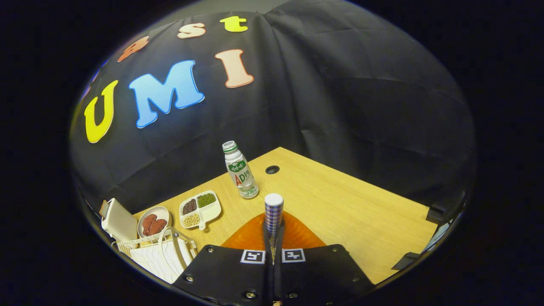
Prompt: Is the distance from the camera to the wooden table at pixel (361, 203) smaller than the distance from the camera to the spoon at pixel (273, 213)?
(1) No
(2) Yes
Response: (1)

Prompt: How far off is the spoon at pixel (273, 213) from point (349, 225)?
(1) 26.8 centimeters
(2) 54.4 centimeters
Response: (1)

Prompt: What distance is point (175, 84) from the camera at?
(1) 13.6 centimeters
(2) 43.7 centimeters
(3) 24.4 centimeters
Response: (2)

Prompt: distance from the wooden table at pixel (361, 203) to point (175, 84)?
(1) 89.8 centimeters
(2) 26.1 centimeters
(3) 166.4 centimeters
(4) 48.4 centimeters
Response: (1)

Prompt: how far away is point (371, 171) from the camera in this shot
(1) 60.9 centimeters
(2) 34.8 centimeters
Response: (1)

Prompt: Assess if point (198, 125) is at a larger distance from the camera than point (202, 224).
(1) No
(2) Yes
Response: (2)

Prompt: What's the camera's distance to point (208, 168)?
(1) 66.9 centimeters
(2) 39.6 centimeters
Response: (1)

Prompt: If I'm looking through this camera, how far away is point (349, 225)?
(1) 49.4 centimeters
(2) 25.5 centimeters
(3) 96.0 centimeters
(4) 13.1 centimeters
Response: (2)

